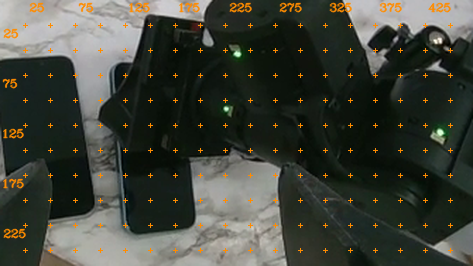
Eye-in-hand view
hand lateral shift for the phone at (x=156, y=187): left by 0.8 in
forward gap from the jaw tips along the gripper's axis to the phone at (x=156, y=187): 7.0 in
